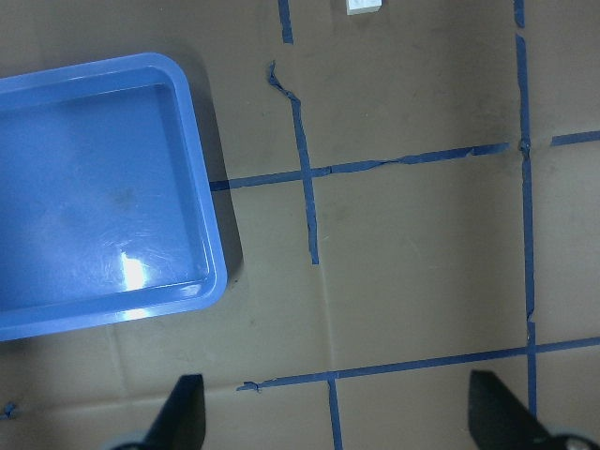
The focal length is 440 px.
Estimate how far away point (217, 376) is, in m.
0.516
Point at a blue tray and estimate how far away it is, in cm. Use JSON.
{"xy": [109, 233], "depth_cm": 48.1}
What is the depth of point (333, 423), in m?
0.528
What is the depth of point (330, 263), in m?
0.489
